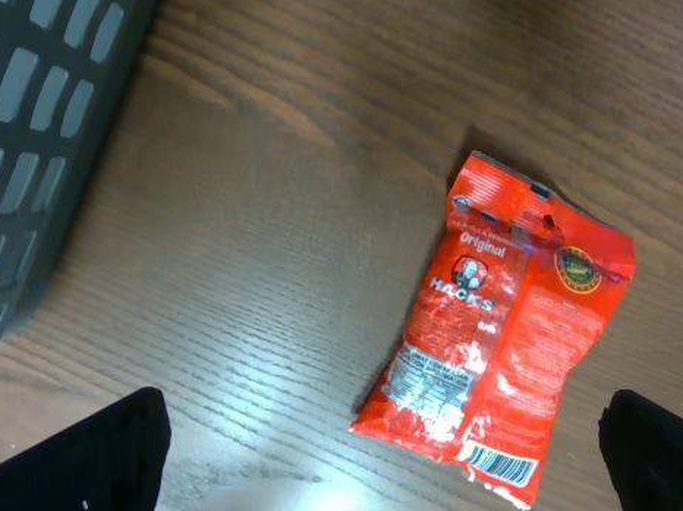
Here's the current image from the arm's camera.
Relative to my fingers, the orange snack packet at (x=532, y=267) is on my right.
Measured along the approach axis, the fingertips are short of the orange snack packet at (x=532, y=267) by 15 centimetres.
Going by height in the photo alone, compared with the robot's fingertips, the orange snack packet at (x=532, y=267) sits higher.
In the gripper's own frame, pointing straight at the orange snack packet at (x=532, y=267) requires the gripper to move down.
